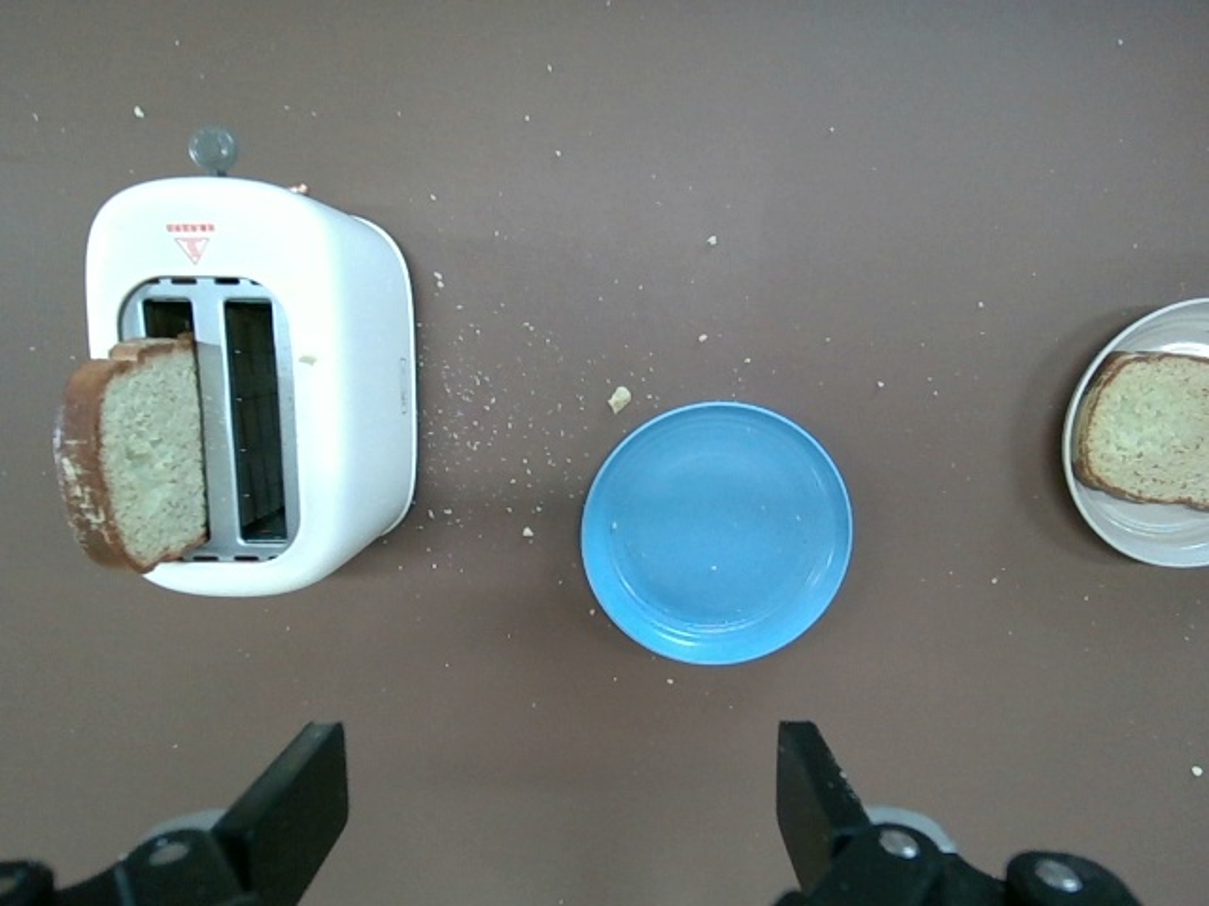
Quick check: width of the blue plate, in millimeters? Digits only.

197

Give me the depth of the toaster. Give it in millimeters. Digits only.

367

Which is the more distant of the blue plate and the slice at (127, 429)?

blue plate

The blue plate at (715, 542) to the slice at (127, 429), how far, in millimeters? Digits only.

381

